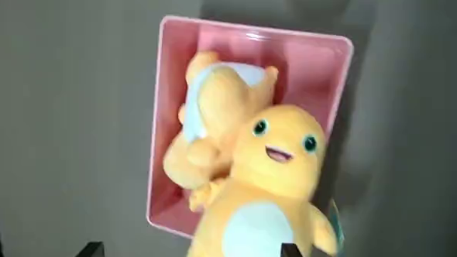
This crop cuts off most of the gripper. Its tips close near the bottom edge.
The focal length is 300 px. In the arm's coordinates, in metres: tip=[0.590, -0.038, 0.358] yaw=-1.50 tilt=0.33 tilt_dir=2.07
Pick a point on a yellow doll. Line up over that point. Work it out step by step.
Yellow doll: at (258, 210)
Where the gripper would land: (259, 150)
Gap right in the picture ≈ 0.005 m
Gap up in the picture ≈ -0.061 m
Picture right, in the arm's axes = (cos(yaw), sin(yaw)) = (cos(-1.50), sin(-1.50)) = (0.071, -0.997)
Picture up, in the arm's axes = (-sin(yaw), cos(yaw)) = (0.997, 0.071)
Move = gap right * picture right + gap up * picture up = 0.005 * (0.071, -0.997) + (-0.061) * (0.997, 0.071) = (-0.060, -0.009) m
Target = tip + move = (0.590, -0.038) + (-0.060, -0.009) = (0.530, -0.047) m
Distance to move = sqrt((-0.060)^2 + (-0.009)^2) = 0.061 m
Lined up before moving (within 0.02 m)? 0.061 >= 0.02, so no
